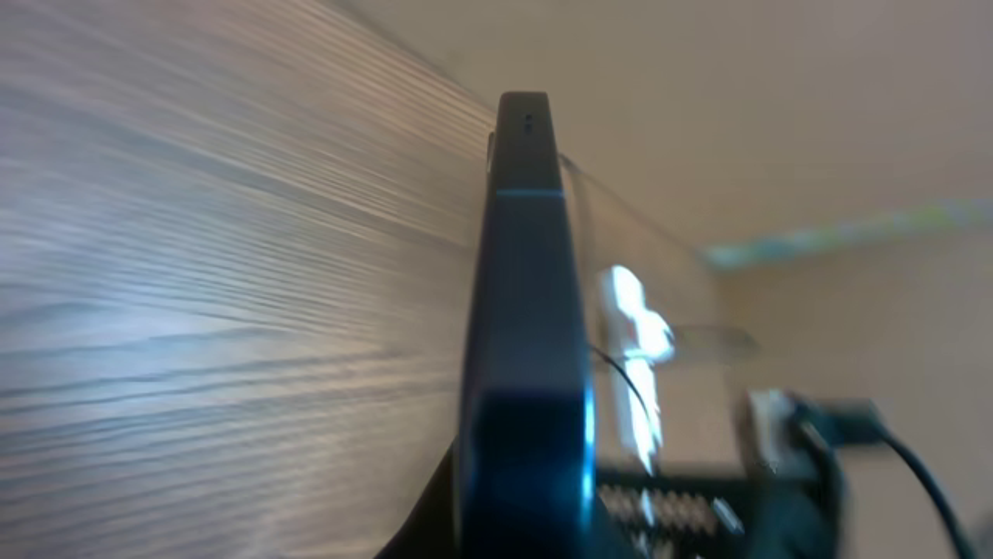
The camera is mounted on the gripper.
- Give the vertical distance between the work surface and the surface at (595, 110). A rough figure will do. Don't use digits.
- Eight centimetres.
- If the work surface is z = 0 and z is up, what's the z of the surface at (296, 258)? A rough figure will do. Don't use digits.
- Zero centimetres.
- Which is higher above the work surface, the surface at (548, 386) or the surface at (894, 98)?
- The surface at (894, 98).
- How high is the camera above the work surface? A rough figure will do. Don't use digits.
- Twenty-nine centimetres.
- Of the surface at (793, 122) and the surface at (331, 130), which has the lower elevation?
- The surface at (331, 130).
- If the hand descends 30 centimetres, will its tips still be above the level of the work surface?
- No.
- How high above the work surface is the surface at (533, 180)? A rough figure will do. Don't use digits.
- Twenty-four centimetres.
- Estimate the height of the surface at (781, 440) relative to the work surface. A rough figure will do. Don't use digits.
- Twenty-three centimetres.
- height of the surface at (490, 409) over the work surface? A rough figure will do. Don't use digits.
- Twenty-five centimetres.
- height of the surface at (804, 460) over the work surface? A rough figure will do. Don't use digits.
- Twenty-four centimetres.
